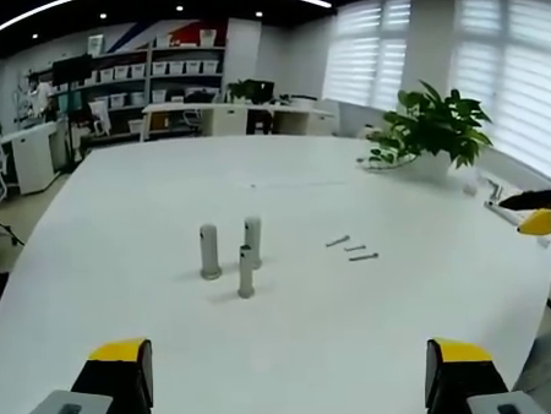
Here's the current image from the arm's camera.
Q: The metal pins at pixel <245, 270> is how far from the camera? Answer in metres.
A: 0.261
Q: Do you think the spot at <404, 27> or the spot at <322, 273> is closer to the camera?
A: spot at <322, 273>
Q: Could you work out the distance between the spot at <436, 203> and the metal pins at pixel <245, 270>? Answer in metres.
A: 0.605
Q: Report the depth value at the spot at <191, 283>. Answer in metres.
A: 0.287
